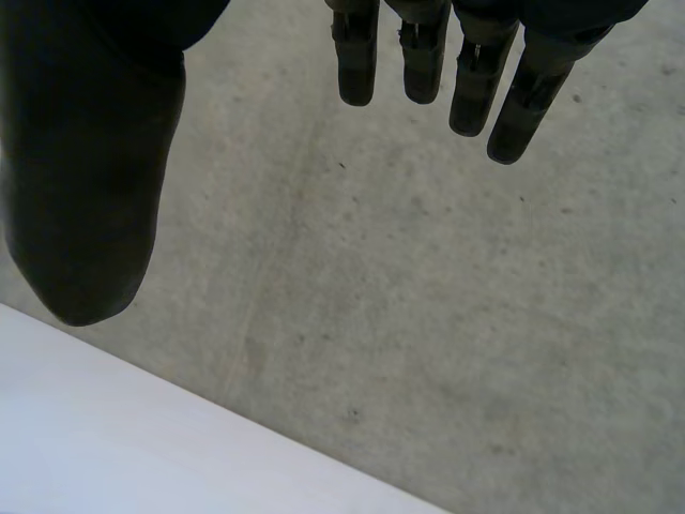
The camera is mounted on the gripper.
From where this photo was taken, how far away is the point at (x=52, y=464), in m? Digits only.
0.438
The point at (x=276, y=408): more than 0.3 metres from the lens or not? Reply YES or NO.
YES
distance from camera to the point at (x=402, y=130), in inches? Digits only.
24.8
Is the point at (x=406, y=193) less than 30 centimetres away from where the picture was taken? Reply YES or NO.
NO
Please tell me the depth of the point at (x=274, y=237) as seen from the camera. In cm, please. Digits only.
67.6
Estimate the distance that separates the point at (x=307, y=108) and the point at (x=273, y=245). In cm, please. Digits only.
22.5
